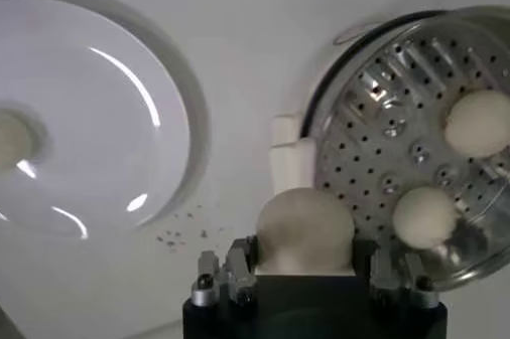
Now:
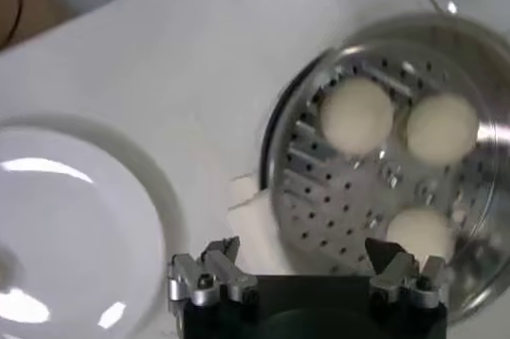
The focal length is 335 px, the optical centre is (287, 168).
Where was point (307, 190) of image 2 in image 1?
[342, 146]
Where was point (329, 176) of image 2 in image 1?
[365, 138]
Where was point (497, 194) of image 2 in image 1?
[505, 195]
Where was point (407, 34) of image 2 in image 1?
[488, 24]
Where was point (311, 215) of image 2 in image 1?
[338, 169]
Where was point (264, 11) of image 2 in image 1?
out of view
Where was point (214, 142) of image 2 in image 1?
[257, 70]
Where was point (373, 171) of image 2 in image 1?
[405, 145]
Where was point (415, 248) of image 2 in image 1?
[420, 223]
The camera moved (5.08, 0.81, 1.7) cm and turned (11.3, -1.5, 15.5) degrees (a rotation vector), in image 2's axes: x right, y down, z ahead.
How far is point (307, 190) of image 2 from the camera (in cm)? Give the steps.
Match in image 1: (342, 146)
Lens distortion: small
Without the rotation = (342, 146) rotated by (-11.3, 1.5, -15.5) degrees = (352, 196)
Disparity in x = 352 - 307 = 45 px
Pixels from centre = 352 - 287 = 65 px
Depth = (focal length * move right - pixels from centre * move ahead) / disparity = (335 * 5.08 - 65 * 1.7) / 45 = (1701.8 - 110.5) / 45 = 1591.3 / 45 = 35.4 cm
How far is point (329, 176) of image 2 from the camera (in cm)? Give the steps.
Match in image 1: (365, 138)
Lens distortion: small
Without the rotation = (365, 138) rotated by (-11.3, 1.5, -15.5) degrees = (372, 182)
Disparity in x = 372 - 329 = 43 px
Pixels from centre = 372 - 287 = 85 px
Depth = (focal length * move right - pixels from centre * move ahead) / disparity = (335 * 5.08 - 85 * 1.7) / 43 = (1701.8 - 144.5) / 43 = 1557.3 / 43 = 36.2 cm
